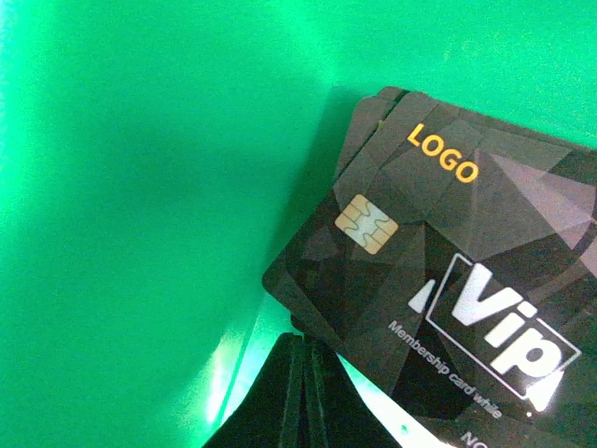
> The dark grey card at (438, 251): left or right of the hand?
Easy: right.
